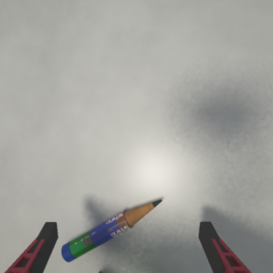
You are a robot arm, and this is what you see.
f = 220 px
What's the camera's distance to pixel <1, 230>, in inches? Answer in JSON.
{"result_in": 8.7}
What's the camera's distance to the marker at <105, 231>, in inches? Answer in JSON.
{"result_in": 7.2}
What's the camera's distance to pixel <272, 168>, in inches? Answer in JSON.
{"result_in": 7.0}
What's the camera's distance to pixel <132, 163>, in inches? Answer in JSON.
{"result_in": 7.8}
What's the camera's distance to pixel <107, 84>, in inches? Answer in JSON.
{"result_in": 8.2}
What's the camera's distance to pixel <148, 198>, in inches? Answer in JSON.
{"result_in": 7.6}
